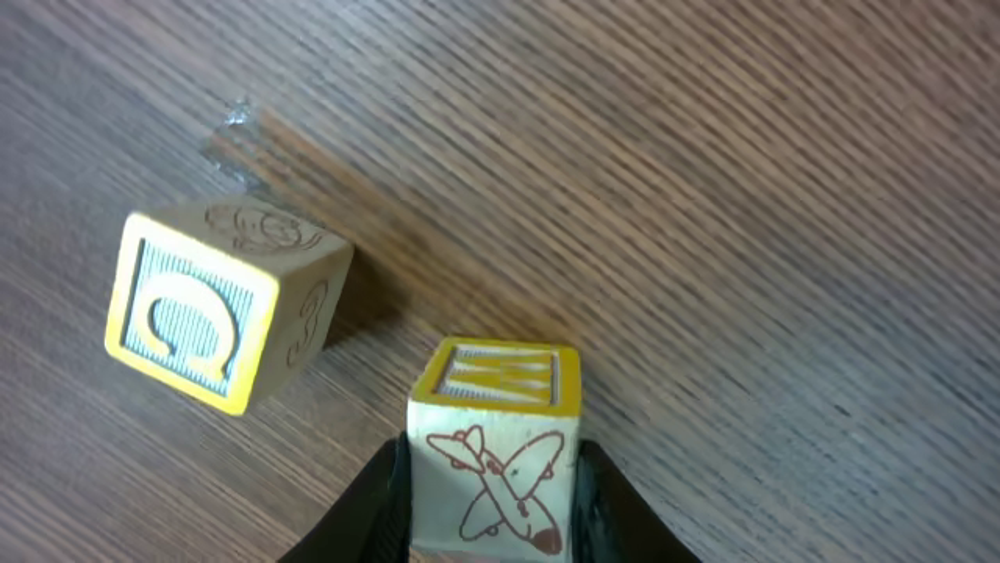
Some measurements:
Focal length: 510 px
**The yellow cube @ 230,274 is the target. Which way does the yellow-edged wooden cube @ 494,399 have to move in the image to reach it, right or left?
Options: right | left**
left

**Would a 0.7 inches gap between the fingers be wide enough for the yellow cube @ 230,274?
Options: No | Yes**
No

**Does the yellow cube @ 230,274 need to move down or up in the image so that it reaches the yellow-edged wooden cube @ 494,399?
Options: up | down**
down

